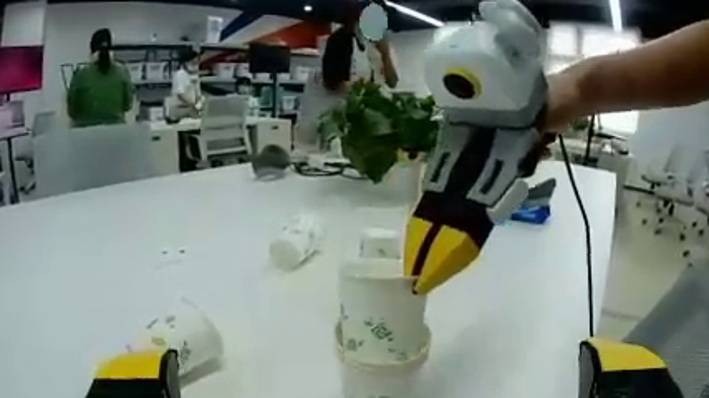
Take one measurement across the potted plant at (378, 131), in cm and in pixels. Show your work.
True size ≈ 24.6 cm
Opposite edges: (350, 163), (413, 93)
Size in pixels = sqrt((413 - 350)^2 + (163 - 93)^2) = 94 px
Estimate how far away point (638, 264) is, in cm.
224.3
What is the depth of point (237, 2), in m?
5.035
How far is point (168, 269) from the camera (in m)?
0.469
